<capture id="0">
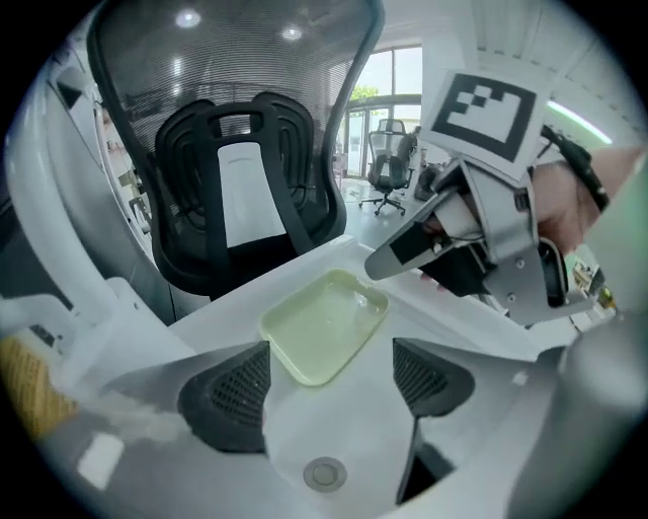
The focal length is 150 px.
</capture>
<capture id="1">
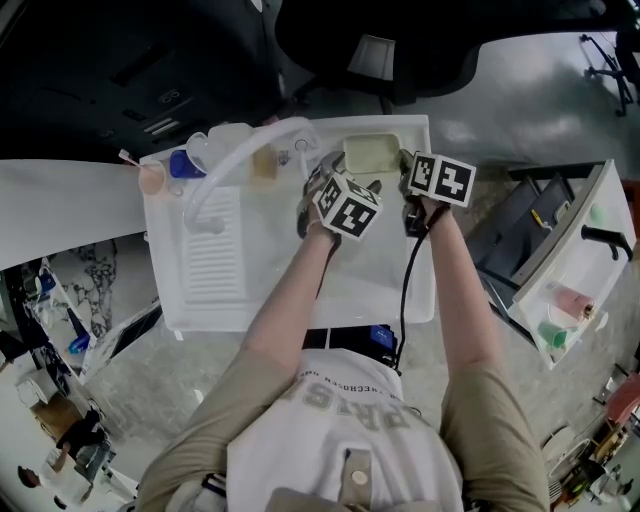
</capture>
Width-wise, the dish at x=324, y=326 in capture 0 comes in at 8.3 cm.
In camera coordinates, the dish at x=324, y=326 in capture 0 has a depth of 13.7 cm.
